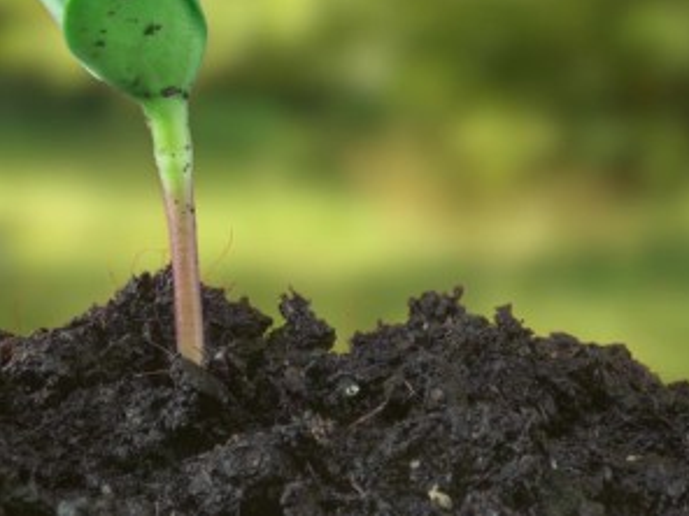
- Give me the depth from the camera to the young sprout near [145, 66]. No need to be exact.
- 35 cm
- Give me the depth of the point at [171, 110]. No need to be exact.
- 36 cm
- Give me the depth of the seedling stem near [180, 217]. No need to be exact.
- 36 cm
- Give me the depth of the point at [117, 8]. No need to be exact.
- 35 cm
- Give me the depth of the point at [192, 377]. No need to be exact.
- 36 cm
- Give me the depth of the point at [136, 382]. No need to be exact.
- 36 cm
